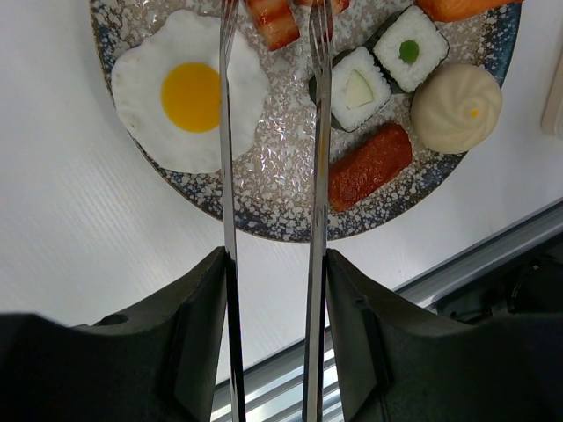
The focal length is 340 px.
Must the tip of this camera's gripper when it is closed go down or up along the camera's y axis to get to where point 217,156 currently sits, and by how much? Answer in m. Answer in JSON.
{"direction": "up", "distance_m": 0.056}

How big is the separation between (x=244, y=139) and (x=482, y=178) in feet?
0.691

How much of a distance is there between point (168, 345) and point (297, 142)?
0.618ft

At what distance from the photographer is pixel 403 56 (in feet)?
0.703

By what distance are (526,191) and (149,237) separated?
12.90 inches

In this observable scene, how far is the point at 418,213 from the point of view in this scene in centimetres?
28.9

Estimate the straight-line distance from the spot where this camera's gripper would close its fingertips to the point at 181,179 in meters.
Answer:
0.100

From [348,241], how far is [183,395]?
21.6 centimetres

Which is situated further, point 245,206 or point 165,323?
point 245,206

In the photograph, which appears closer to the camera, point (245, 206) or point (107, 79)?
point (107, 79)

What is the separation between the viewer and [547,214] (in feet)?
1.087

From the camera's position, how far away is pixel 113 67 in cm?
18.4

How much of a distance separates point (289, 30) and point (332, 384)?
303 mm

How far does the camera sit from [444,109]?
0.220 m

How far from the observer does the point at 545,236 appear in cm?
33.2

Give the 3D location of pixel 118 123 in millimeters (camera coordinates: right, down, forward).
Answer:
(-103, -57, 213)

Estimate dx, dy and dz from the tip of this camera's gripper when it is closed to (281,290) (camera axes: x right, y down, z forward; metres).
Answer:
(0.001, 0.043, 0.131)

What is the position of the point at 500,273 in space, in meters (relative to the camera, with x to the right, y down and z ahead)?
(0.210, 0.058, 0.328)

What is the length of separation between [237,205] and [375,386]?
0.569ft

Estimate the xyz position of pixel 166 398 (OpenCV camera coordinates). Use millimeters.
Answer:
(-24, 38, 70)

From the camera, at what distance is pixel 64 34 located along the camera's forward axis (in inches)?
7.58

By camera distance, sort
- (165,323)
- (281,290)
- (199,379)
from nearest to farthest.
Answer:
(165,323) < (199,379) < (281,290)

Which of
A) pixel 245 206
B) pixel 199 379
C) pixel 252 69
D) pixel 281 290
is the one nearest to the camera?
pixel 199 379

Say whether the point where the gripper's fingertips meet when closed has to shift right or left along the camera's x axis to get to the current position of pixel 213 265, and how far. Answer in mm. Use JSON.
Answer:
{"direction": "left", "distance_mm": 22}

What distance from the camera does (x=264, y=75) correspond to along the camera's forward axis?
216 millimetres

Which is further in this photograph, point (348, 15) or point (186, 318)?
point (348, 15)

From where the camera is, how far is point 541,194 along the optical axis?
0.318 meters
